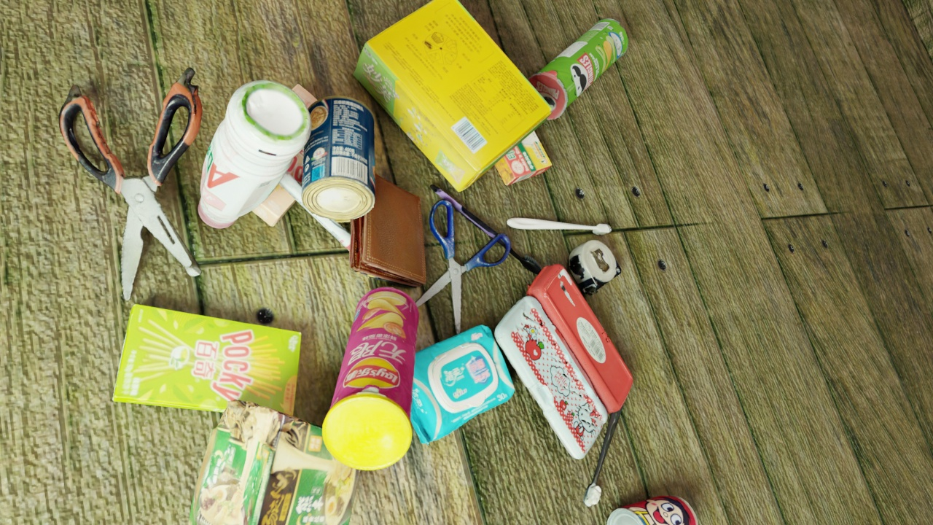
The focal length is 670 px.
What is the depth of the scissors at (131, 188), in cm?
61.6
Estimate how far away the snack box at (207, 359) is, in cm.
62.3
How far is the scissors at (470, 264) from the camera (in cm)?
81.7
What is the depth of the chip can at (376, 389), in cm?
62.5
